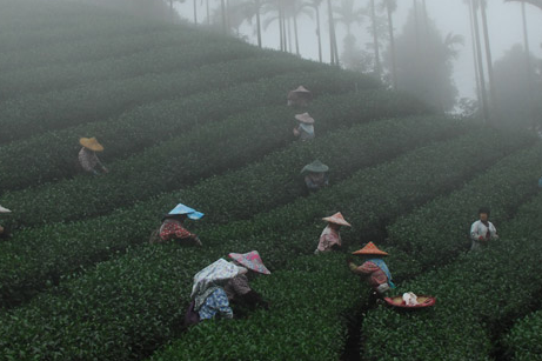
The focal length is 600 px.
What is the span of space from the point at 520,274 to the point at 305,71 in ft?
61.9

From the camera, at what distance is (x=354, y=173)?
837 inches

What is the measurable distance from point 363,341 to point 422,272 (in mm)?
4745

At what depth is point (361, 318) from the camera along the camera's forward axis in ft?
41.9

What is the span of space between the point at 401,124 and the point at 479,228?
10.6 metres

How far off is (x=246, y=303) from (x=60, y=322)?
3365mm

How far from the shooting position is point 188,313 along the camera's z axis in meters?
10.9

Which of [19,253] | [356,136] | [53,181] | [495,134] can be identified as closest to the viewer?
[19,253]

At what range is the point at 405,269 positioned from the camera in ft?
49.7

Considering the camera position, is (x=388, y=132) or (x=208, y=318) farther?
(x=388, y=132)

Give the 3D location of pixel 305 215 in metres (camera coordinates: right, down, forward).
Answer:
(0.98, 1.01, 17.44)

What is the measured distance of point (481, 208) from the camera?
17.7 meters

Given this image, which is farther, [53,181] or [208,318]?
[53,181]

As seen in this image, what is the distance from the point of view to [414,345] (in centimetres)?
1045

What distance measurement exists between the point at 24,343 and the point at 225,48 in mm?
25718

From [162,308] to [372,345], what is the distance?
380 cm

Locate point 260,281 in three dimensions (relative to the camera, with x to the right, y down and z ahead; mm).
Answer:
(-228, 2120, 12762)

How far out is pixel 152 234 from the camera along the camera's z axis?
1495 cm

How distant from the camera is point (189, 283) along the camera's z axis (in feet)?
39.8

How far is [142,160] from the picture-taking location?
1973cm

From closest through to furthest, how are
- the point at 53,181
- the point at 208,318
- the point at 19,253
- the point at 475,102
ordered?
the point at 208,318 < the point at 19,253 < the point at 53,181 < the point at 475,102

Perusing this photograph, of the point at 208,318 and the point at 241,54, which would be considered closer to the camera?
the point at 208,318

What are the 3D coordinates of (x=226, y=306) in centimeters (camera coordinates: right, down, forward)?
(-80, 222, 1075)
